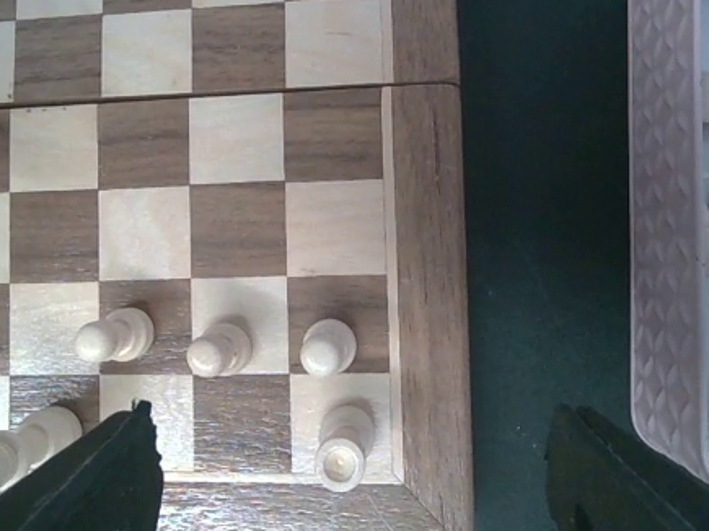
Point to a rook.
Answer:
[346,443]

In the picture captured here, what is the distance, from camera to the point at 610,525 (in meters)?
0.076

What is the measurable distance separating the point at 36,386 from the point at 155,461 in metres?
0.130

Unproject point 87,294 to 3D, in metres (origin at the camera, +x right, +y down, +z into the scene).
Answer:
(-0.085, 0.009, 0.202)

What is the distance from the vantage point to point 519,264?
21.7 centimetres

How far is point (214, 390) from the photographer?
0.652 ft

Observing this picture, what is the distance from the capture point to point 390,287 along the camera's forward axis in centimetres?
19.5

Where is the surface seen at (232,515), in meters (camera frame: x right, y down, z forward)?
(-0.037, 0.076, 0.198)

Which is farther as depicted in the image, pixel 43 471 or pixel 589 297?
pixel 589 297

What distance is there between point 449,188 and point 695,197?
6.6cm

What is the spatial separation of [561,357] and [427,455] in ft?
0.189

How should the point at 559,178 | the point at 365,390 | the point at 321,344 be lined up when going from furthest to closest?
the point at 559,178 > the point at 365,390 > the point at 321,344

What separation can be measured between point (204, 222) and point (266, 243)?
2.1cm

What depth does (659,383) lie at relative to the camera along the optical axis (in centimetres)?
19.1

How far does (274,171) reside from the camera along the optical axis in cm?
19.8

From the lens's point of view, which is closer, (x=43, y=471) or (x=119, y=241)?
(x=43, y=471)

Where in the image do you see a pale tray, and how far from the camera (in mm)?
(665, 206), 184 mm

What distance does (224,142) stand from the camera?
0.199 meters

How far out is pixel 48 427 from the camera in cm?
18.9
